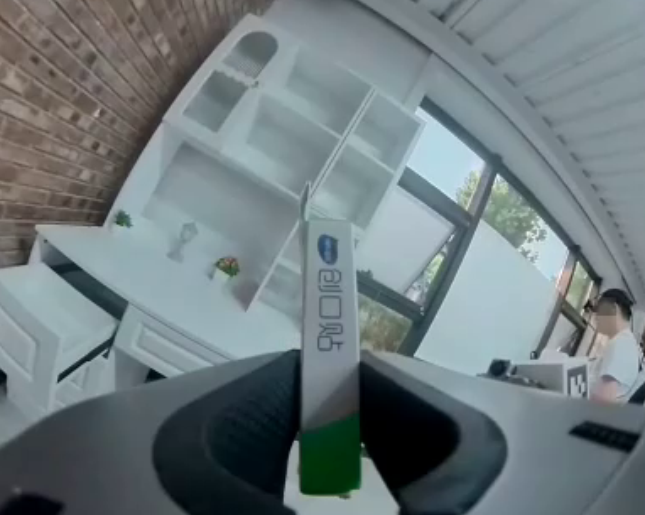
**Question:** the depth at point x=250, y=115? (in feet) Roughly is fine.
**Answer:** 4 feet.

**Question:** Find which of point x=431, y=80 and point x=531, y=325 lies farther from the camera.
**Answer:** Point x=531, y=325 is farther.

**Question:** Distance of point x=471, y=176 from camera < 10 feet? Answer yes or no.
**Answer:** yes

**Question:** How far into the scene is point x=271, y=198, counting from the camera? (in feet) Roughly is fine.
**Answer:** Its depth is about 5 feet.

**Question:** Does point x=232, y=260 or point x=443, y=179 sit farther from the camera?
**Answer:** Point x=443, y=179.

